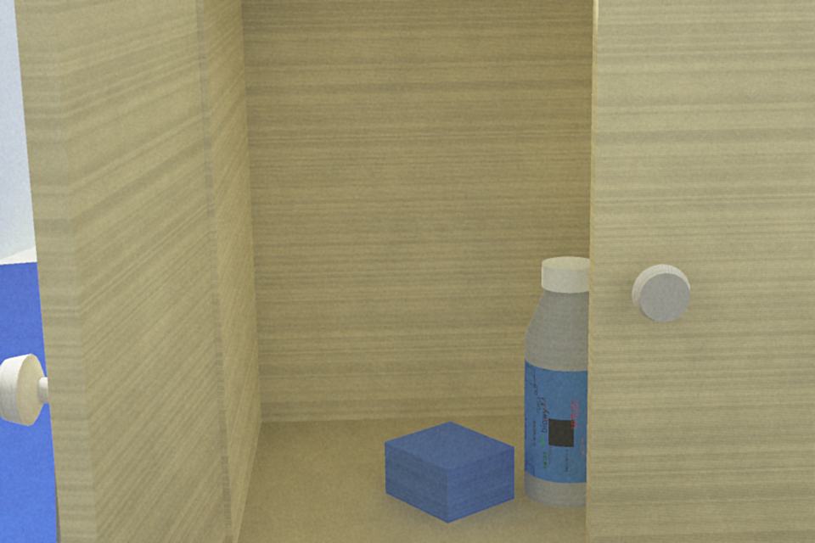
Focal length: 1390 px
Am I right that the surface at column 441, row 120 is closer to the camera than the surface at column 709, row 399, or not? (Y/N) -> N.
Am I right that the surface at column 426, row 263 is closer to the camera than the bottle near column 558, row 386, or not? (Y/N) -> N.
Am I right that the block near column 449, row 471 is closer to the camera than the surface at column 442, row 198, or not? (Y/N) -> Y.
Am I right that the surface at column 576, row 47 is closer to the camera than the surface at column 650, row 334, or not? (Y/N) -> N.
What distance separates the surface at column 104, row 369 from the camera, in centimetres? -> 52.8 centimeters.
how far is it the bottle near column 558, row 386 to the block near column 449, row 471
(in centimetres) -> 7.5 centimeters.
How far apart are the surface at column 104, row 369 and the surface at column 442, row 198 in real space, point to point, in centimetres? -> 39.3 centimeters.
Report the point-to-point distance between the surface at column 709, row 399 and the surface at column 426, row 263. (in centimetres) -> 25.5 centimeters.
